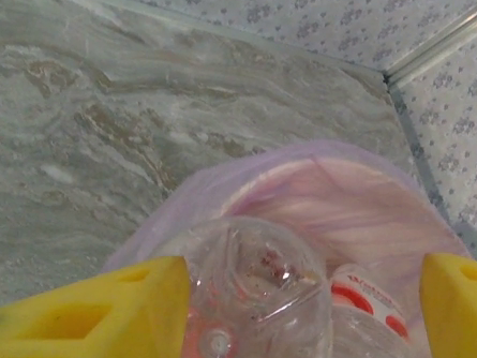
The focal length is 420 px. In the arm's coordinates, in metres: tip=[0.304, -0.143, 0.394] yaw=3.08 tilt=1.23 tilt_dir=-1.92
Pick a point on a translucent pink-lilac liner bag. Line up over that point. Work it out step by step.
Translucent pink-lilac liner bag: at (270, 167)
Spot straight below the gripper: below the picture
Gap right in the picture: about 0.047 m
Gap up in the picture: about 0.092 m
Picture right, in the arm's axes = (cos(yaw), sin(yaw)) = (cos(3.08), sin(3.08)) = (-0.998, 0.062)
Picture up, in the arm's axes = (-sin(yaw), cos(yaw)) = (-0.062, -0.998)
Move = gap right * picture right + gap up * picture up = 0.047 * (-0.998, 0.062) + 0.092 * (-0.062, -0.998) = (-0.053, -0.089) m
Goal = tip + move = (0.304, -0.143) + (-0.053, -0.089) = (0.251, -0.232) m
Distance to move = sqrt((-0.053)^2 + (-0.089)^2) = 0.104 m
Lined up to begin with (within 0.02 m)? 0.104 >= 0.02, so no
